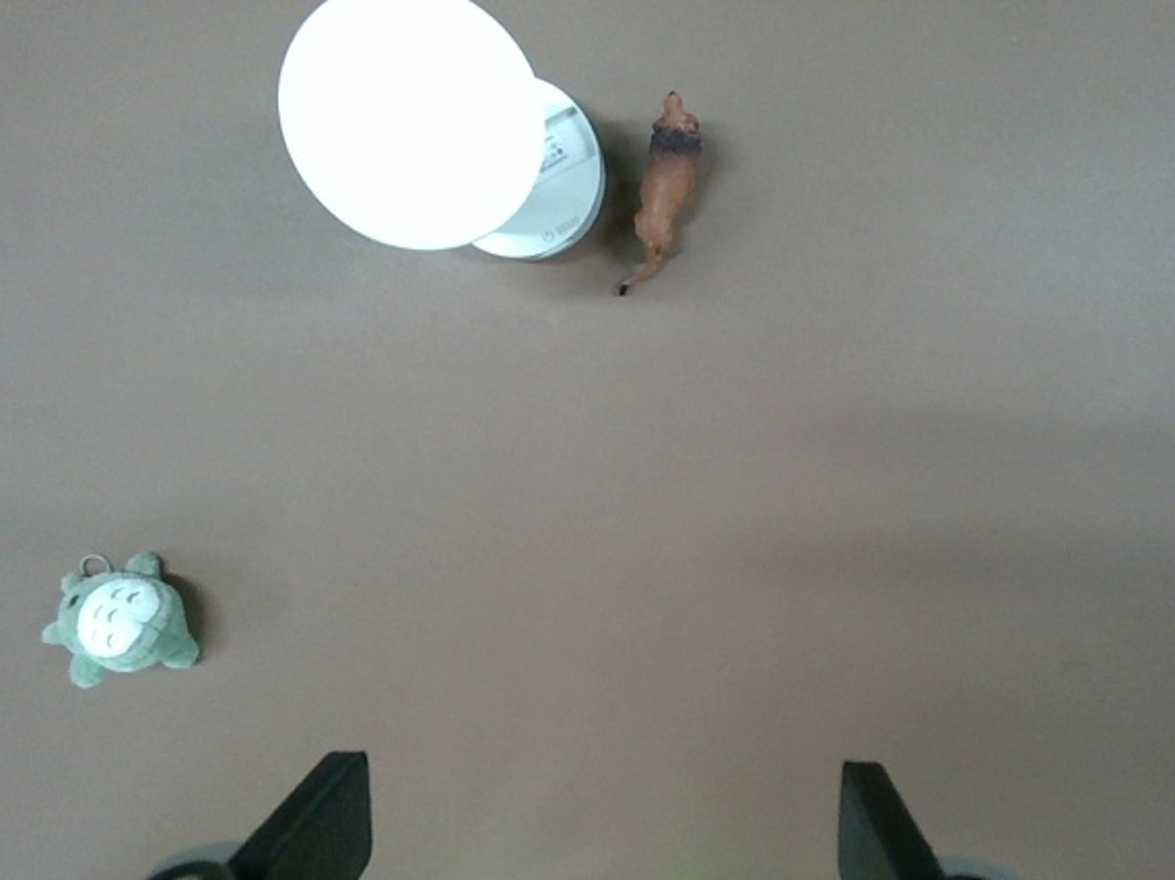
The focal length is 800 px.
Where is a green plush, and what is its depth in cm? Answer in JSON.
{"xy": [120, 623], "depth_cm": 60.5}
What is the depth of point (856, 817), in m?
0.136
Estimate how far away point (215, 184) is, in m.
0.583
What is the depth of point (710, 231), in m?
0.581
